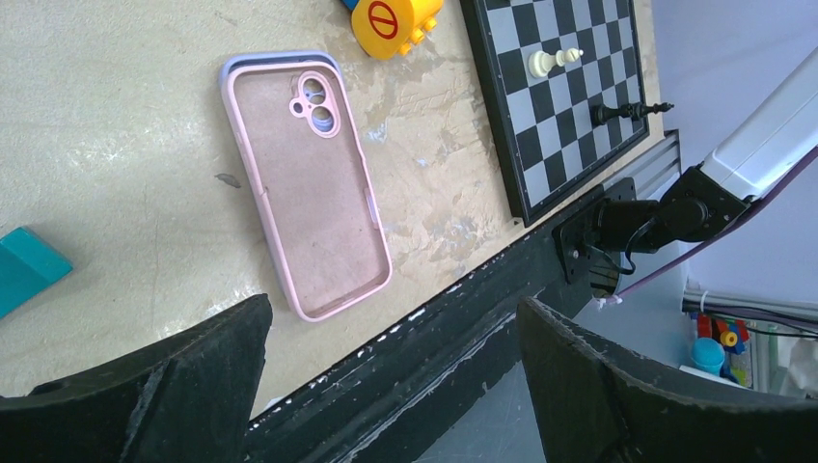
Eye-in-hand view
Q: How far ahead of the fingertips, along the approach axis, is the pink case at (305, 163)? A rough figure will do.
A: 12 cm
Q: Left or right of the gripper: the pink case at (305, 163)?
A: Left
